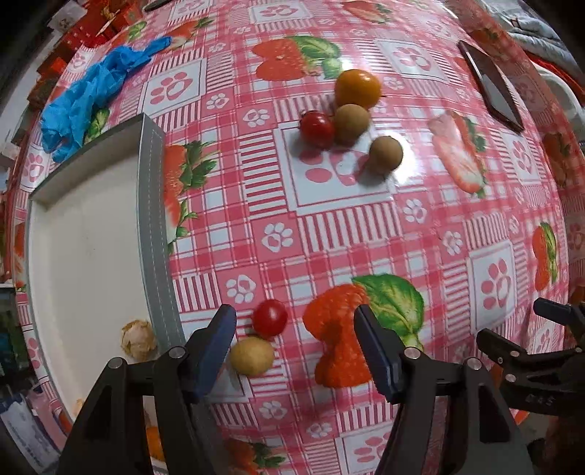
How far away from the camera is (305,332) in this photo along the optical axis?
0.455ft

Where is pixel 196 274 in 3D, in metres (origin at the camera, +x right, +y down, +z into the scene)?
(-0.066, 0.017, 0.142)

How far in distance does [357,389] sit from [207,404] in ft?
0.374

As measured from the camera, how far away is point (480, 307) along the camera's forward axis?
137mm

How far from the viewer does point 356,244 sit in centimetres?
14.2

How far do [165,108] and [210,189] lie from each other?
0.349ft

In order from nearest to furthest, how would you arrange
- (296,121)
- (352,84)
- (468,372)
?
(468,372)
(352,84)
(296,121)

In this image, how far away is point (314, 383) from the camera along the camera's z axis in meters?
0.136

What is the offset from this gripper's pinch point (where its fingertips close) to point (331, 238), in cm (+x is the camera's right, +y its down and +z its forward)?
(2.4, -4.2, 1.2)

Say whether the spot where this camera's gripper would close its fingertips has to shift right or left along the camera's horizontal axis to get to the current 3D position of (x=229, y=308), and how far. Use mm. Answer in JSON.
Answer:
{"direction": "left", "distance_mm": 31}

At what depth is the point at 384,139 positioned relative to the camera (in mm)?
124

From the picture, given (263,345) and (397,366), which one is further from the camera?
(263,345)

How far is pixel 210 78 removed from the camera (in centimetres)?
15.2

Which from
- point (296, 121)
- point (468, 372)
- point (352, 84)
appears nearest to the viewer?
point (468, 372)

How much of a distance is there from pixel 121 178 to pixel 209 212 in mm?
95

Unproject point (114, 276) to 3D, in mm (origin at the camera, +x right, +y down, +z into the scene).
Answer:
(-144, 22, 138)

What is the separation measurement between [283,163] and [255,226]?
1.88 inches

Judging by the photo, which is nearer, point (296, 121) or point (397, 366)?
point (397, 366)

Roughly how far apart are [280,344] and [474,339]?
16.3 cm

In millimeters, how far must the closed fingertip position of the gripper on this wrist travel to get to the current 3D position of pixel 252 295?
29

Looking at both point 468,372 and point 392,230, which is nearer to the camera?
point 468,372

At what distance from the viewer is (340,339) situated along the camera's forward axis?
138 mm

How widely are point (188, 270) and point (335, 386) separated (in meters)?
0.130

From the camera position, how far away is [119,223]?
0.460 feet

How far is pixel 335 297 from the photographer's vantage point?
140 mm

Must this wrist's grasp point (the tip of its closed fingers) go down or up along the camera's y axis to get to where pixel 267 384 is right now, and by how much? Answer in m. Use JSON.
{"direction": "down", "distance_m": 0.059}

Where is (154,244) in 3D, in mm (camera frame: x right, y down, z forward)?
(-89, -3, 124)
